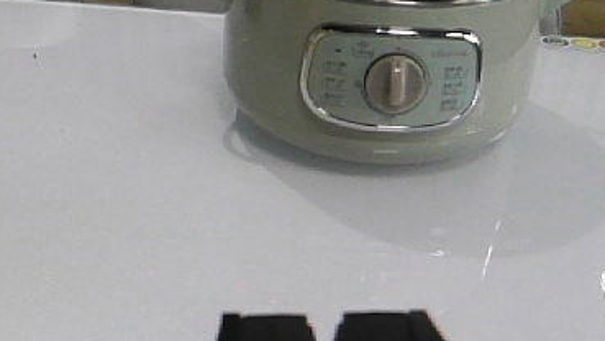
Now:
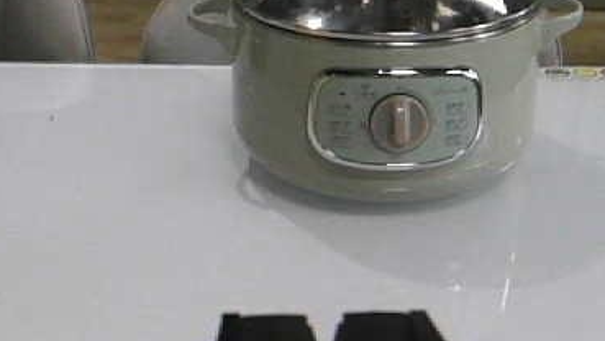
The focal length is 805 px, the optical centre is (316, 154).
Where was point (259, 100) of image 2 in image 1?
[252, 52]
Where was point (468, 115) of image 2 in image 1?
[465, 80]
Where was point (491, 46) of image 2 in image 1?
[493, 11]
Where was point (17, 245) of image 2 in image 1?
out of view
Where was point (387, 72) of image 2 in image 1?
[386, 31]
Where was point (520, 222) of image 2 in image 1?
[509, 191]
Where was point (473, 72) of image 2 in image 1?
[474, 36]
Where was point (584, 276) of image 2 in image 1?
[571, 250]
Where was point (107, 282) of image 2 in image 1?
[85, 229]
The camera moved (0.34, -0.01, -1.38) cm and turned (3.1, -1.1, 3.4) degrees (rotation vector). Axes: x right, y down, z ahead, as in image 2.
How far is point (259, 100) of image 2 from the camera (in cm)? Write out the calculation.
Match in image 1: (252, 52)
Lens distortion: small
With the camera's turn undone = (252, 52) rotated by (-3.1, 1.1, -3.4) degrees = (263, 100)
Parallax in x = 263 - 259 = 4 px, too small to triangulate
Estimated depth ~ 58.7 cm
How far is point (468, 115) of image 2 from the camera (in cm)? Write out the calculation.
Match in image 1: (465, 80)
Lens distortion: small
With the camera's turn undone = (465, 80) rotated by (-3.1, 1.1, -3.4) degrees = (477, 114)
Parallax in x = 477 - 468 = 9 px, too small to triangulate
Estimated depth ~ 55.0 cm
